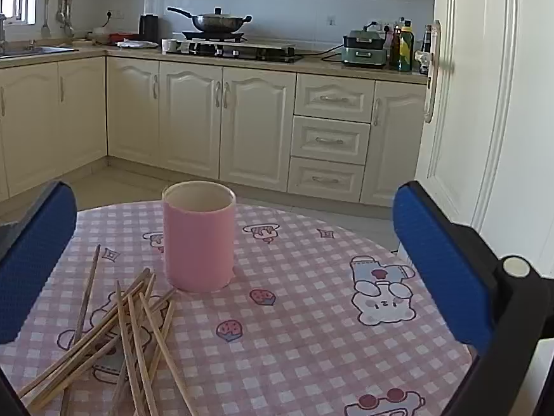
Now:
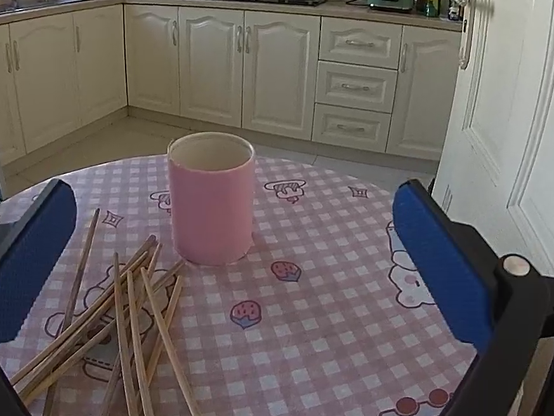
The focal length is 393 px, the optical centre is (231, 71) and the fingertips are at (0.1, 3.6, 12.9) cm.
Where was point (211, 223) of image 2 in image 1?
[199, 256]
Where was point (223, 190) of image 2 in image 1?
[210, 229]
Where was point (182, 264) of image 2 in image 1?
[173, 292]
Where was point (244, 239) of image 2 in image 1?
[226, 271]
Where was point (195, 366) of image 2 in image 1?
[188, 370]
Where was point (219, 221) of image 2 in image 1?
[207, 255]
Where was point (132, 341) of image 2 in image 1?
[136, 350]
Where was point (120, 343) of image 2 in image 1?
[125, 352]
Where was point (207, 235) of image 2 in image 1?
[196, 266]
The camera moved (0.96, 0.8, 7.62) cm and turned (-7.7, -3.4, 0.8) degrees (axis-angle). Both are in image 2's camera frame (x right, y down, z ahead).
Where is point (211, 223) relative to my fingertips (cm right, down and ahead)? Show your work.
Same point in image 1: (199, 256)
Lens distortion: too large to triangulate
Depth ≈ 33.4 cm
Right of the camera ≈ -1.9 cm
Down from the camera ≈ 13.7 cm
From the fingertips = (right, down, depth) − fingertips = (-1.9, 13.7, 33.4) − (0.1, 3.6, 12.9) = (-2.0, 10.1, 20.5) cm
Is that point where the fingertips would close? no
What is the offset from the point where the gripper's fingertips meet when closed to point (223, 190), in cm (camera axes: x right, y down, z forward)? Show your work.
Same point in image 1: (210, 229)
Lens distortion: too large to triangulate
Depth ≈ 32.5 cm
Right of the camera ≈ -0.8 cm
Down from the camera ≈ 10.2 cm
From the fingertips = (right, down, depth) − fingertips = (-0.8, 10.2, 32.5) − (0.1, 3.6, 12.9) = (-0.9, 6.6, 19.6) cm
Is that point where the fingertips would close? no
